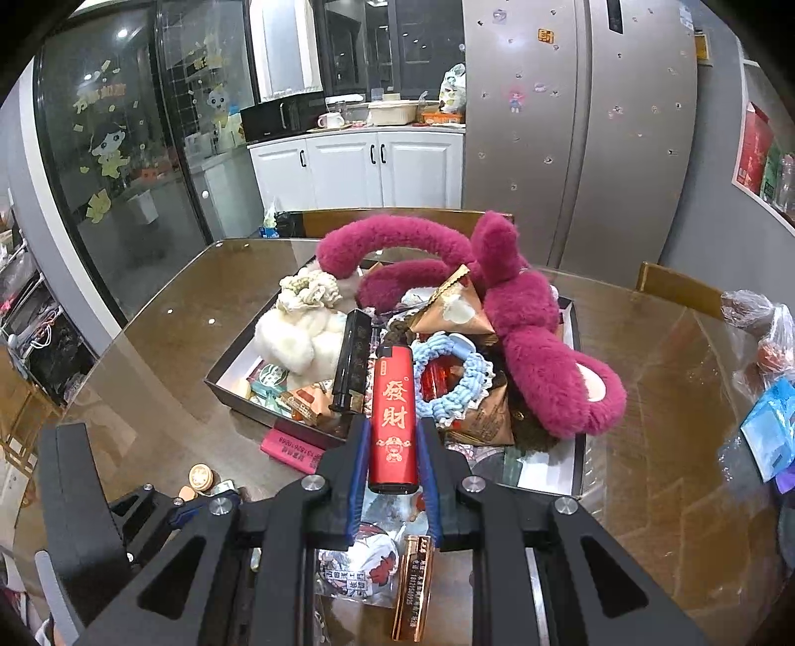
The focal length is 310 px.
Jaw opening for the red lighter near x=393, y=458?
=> About 1.9 cm
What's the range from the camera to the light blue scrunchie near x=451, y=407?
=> About 18.1 cm
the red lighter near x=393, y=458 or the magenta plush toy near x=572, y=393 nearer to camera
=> The red lighter
